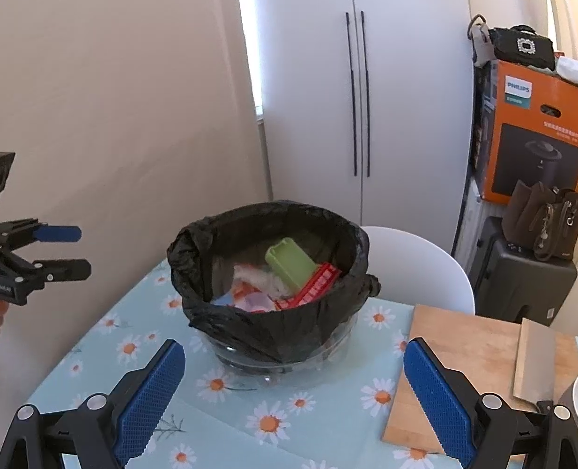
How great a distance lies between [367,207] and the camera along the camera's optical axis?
4.655ft

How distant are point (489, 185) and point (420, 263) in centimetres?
62.3

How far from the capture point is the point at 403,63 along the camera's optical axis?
992mm

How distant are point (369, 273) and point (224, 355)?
0.35 meters

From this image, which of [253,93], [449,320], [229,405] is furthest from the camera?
[253,93]

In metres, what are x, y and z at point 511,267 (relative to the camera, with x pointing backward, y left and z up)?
(-0.718, -0.712, -0.085)

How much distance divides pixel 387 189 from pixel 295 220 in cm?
99.8

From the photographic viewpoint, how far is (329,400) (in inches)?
13.71

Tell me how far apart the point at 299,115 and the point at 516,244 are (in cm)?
108.5

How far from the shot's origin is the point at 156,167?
0.68 m

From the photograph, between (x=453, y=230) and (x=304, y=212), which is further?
(x=453, y=230)

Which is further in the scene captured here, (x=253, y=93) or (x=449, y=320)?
(x=253, y=93)

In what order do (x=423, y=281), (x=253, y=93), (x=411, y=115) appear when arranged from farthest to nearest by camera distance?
(x=253, y=93) > (x=411, y=115) > (x=423, y=281)

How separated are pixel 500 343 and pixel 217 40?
3.756 feet

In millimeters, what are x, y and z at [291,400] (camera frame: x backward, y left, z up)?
(-355, -3, -230)

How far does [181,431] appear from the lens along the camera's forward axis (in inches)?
12.35

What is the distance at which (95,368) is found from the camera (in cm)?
40.7

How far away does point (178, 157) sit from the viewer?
0.75 m

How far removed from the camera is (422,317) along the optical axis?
1.419 ft

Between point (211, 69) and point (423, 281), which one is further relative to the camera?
point (211, 69)

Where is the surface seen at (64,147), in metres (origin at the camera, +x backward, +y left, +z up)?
(-0.443, 0.461, 0.194)

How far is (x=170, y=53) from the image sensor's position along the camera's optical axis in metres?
0.65

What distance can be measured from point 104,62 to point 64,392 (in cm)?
70.9
